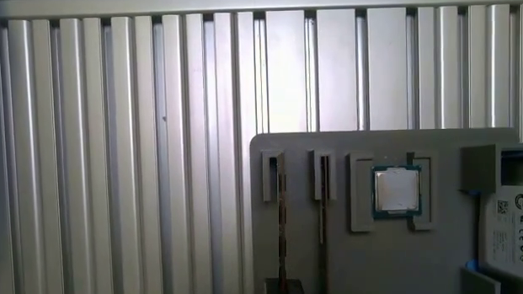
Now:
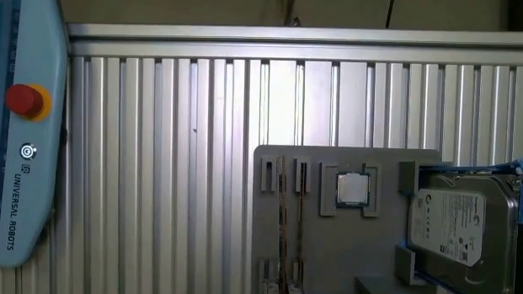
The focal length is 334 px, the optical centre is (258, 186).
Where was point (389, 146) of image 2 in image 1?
[443, 126]
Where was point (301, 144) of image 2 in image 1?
[317, 130]
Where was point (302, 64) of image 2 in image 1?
[312, 16]
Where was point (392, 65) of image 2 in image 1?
[443, 9]
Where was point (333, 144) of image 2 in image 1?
[362, 129]
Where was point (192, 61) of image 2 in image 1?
[155, 20]
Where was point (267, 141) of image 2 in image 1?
[268, 129]
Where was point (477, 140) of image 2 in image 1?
out of view
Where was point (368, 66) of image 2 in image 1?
[407, 14]
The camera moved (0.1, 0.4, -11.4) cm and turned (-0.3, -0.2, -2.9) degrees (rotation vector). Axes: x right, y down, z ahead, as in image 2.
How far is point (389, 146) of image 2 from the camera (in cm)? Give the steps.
Match in image 1: (443, 126)
Lens distortion: small
With the camera's turn undone = (443, 126) rotated by (0.3, 0.2, 2.9) degrees = (448, 134)
Shift in x = 448 - 389 = 59 px
Pixels from centre = 448 - 258 = 190 px
Depth = (focal length * move right - pixels from centre * move ahead) / shift = (334 * 0.1 - 190 * (-11.4)) / 59 = (33.4 - (-2166)) / 59 = 2199.4 / 59 = 37.3 cm
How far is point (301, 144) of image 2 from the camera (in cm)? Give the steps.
Match in image 1: (317, 130)
Lens distortion: small
With the camera's turn undone = (317, 130) rotated by (0.3, 0.2, 2.9) degrees = (321, 131)
Shift in x = 321 - 301 = 20 px
Pixels from centre = 321 - 258 = 63 px
Depth = (focal length * move right - pixels from centre * move ahead) / shift = (334 * 0.1 - 63 * (-11.4)) / 20 = (33.4 - (-718.2)) / 20 = 751.6 / 20 = 37.6 cm
